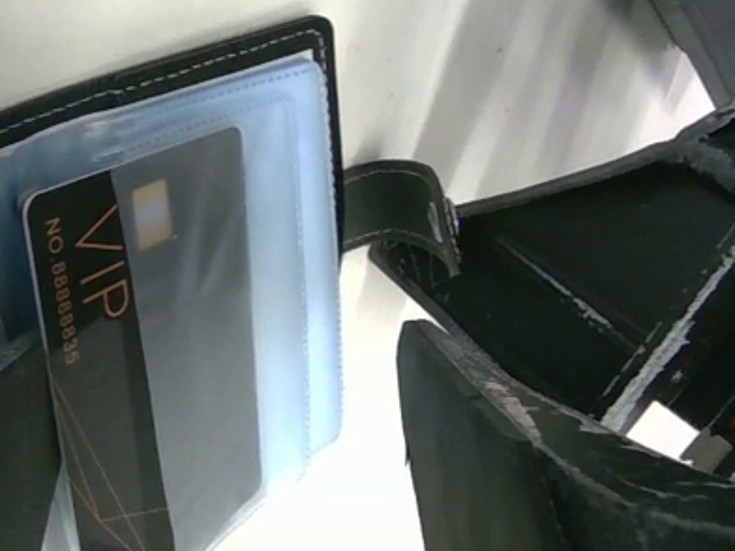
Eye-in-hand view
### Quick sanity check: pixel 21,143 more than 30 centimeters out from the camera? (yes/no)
no

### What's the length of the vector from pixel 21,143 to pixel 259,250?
5.5 centimeters

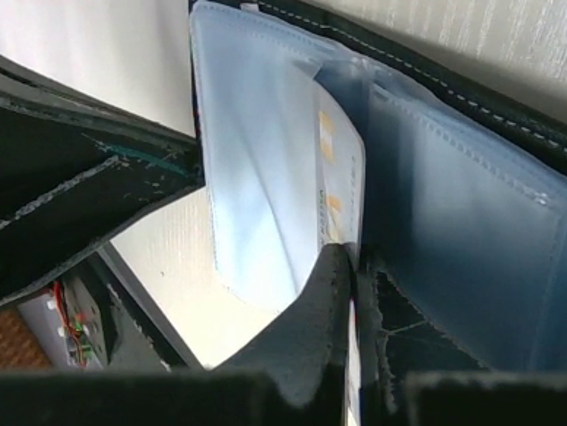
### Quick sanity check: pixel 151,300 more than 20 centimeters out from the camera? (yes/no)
yes

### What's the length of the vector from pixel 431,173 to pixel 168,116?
14.4 centimeters

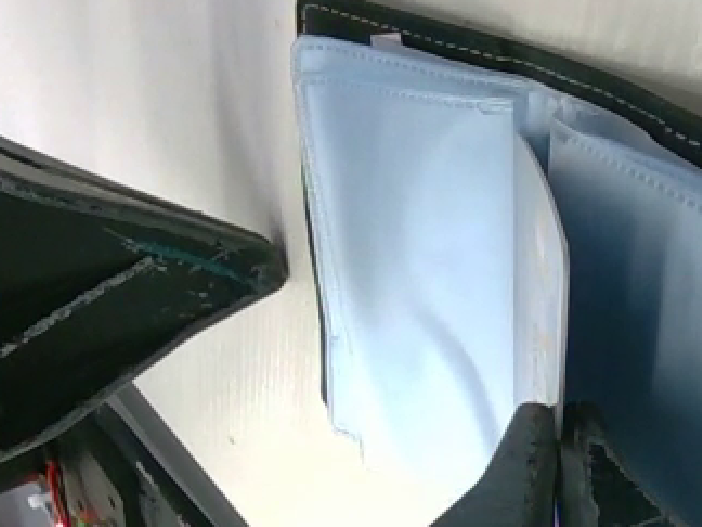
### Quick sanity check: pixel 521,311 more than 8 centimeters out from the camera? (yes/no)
yes

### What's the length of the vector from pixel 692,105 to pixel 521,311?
5.2 centimeters

